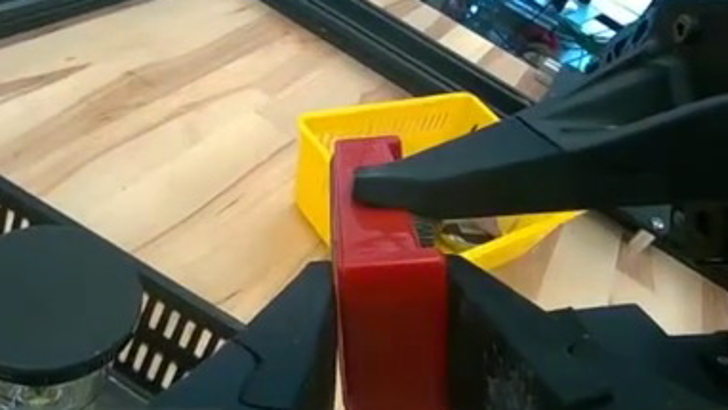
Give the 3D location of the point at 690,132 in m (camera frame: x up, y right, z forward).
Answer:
(0.011, 0.050, 0.096)

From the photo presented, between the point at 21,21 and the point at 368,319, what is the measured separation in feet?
1.260

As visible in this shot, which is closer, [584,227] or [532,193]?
[532,193]

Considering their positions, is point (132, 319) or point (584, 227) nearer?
point (132, 319)

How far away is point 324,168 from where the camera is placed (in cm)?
31.5

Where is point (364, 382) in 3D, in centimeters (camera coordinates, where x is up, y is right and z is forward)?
(-2.7, 0.0, 9.6)

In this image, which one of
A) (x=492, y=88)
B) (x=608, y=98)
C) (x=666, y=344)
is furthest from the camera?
(x=492, y=88)

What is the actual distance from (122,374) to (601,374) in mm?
223

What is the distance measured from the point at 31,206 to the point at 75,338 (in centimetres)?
9.9

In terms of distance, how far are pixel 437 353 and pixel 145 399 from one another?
18.7cm

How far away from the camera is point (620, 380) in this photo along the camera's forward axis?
6.6 centimetres

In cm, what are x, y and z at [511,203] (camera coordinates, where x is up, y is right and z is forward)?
(0.0, 2.5, 10.5)

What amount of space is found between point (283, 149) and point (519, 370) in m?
0.337

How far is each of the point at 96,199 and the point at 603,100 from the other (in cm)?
26.5

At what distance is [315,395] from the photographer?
76 millimetres

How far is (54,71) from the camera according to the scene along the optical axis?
14.38 inches

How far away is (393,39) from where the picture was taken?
550 millimetres

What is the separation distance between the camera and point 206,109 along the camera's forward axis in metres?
0.395

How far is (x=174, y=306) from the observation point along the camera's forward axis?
226 millimetres

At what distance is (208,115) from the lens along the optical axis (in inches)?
15.45

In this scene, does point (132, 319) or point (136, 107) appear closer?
point (132, 319)

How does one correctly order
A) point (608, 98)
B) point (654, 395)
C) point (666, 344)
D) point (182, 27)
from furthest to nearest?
point (182, 27) → point (666, 344) → point (608, 98) → point (654, 395)

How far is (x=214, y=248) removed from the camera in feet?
1.042
